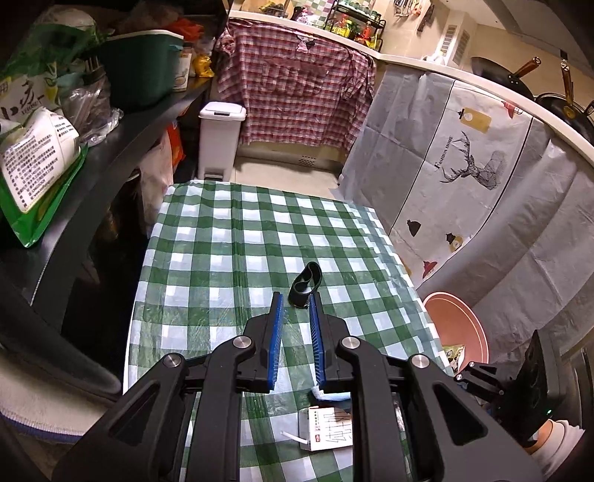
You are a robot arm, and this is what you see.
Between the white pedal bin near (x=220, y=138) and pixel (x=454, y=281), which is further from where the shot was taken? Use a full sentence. When pixel (x=454, y=281) and the white pedal bin near (x=220, y=138) are compared by camera distance, the farther is the white pedal bin near (x=220, y=138).
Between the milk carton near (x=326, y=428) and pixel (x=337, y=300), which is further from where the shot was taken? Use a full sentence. When pixel (x=337, y=300) and the milk carton near (x=326, y=428) are compared by camera distance, the farther is pixel (x=337, y=300).
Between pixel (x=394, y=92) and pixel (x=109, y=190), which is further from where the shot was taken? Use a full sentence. When pixel (x=109, y=190) and pixel (x=394, y=92) are compared by camera distance, the farther is pixel (x=394, y=92).
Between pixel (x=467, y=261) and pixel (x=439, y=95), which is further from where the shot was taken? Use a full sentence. When pixel (x=439, y=95) and pixel (x=467, y=261) are compared by camera distance, the farther is pixel (x=439, y=95).
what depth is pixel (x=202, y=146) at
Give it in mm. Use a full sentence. The picture puts pixel (x=202, y=146) at a depth of 861mm.
